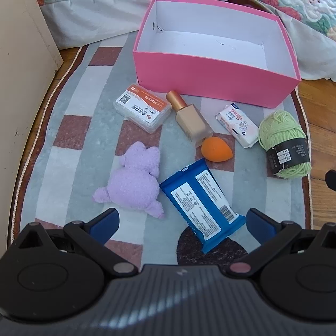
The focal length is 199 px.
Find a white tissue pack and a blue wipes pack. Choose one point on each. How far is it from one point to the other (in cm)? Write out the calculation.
White tissue pack: pixel (237, 125), depth ≈ 33.5 cm
Blue wipes pack: pixel (201, 202), depth ≈ 29.1 cm
Gap across the image ≈ 14.2 cm
Depth gap = 33.5 - 29.1 = 4.4 cm
Distance = √(gap across the image² + depth gap²) = √(14.2² + 4.4²) = 14.9 cm
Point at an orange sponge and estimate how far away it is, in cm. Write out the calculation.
Location: (216, 149)
Edges: (217, 137), (217, 162)
Size in the image = 162 - 137 = 25 px
Physical size ≈ 4.1 cm
Distance from the camera = focal length · physical size / size in the image = 199 · 4.1 / 25 = 32.6 cm
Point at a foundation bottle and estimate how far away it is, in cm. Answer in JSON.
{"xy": [192, 121], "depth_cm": 31.9}
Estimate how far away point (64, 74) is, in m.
0.371
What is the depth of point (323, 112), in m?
0.411
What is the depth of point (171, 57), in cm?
26.9
